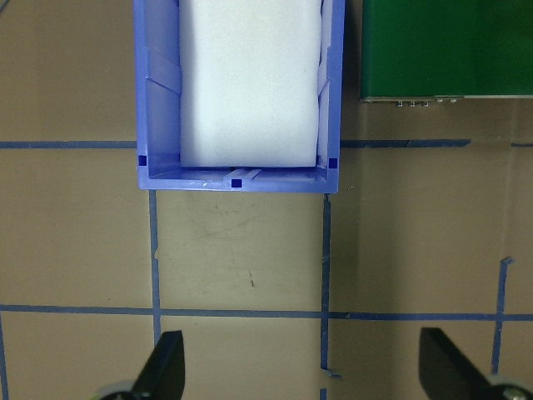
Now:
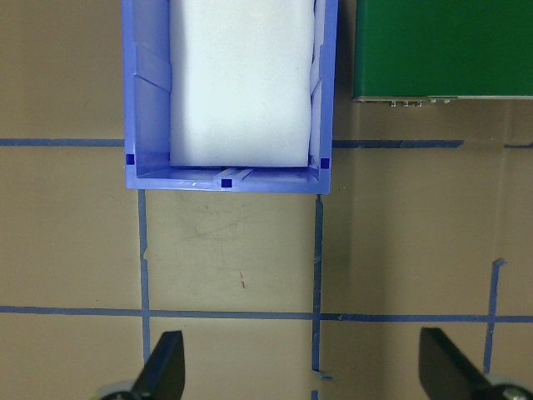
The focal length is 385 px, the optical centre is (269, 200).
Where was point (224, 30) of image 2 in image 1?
[233, 33]
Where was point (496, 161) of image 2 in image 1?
[503, 160]
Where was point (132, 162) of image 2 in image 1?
[144, 163]
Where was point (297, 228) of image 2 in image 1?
[305, 228]
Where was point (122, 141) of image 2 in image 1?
[135, 142]
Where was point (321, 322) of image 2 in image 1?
[330, 320]
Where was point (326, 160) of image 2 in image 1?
[334, 160]
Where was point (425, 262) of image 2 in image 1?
[433, 261]
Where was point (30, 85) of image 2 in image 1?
[44, 89]
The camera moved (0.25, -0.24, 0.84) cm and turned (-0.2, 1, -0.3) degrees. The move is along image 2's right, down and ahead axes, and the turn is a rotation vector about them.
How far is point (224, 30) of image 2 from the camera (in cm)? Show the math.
In image 1: (233, 33)
Lens distortion: small
With the camera's turn undone = (233, 33) rotated by (0.2, -1, 0.3) degrees = (227, 31)
Disparity in x = 227 - 224 = 3 px, too small to triangulate
Estimated depth ~ 51.4 cm
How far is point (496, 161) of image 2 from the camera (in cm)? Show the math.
In image 1: (503, 160)
Lens distortion: small
With the camera's turn undone = (503, 160) rotated by (0.2, -1, 0.3) degrees = (494, 160)
Disparity in x = 494 - 496 = -2 px, too small to triangulate
Estimated depth ~ 55.9 cm
